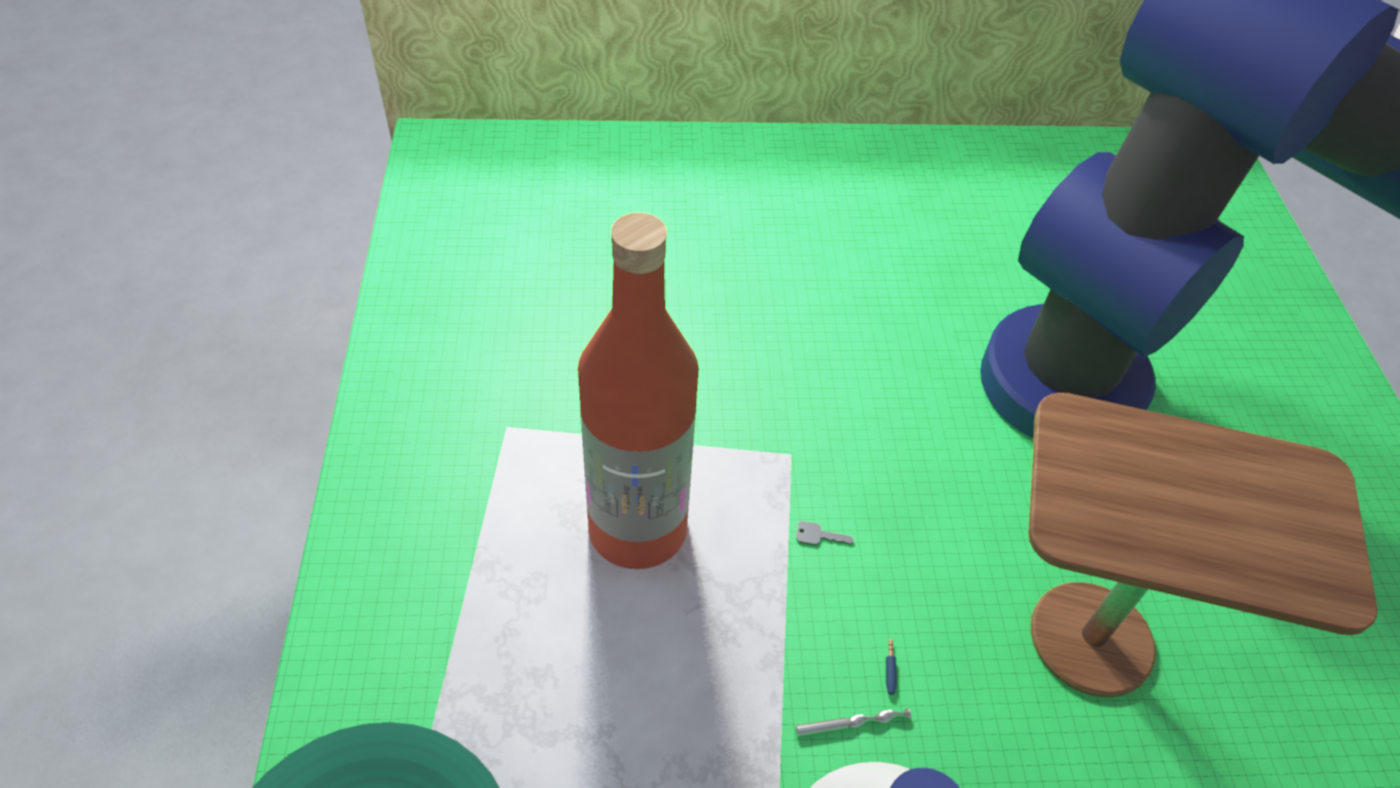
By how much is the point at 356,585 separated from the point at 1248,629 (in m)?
0.650

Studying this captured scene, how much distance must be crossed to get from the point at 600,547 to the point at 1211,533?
0.405 meters

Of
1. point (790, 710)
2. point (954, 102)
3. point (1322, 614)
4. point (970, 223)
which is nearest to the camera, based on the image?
point (1322, 614)

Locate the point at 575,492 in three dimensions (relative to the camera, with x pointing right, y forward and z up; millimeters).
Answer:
(-97, 813, -76)

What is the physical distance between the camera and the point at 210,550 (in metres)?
1.703

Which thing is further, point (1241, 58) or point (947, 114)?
point (947, 114)

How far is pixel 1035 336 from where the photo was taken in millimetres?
854

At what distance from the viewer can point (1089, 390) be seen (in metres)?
0.843

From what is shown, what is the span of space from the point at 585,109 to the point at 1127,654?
0.728 meters

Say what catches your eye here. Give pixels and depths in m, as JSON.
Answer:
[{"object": "bottle", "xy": [638, 408], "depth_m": 0.626}, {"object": "plug", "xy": [891, 669], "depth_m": 0.726}]

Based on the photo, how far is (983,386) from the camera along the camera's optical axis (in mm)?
893

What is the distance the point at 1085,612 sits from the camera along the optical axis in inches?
29.96

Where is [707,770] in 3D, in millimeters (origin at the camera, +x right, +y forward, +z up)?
(5, 684, -246)

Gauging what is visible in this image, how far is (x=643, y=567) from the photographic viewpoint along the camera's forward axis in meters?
0.773

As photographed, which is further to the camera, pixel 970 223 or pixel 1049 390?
pixel 970 223

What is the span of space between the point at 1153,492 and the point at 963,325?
35.2 cm

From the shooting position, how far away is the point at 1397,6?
2.943 metres

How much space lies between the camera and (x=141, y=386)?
74.93 inches
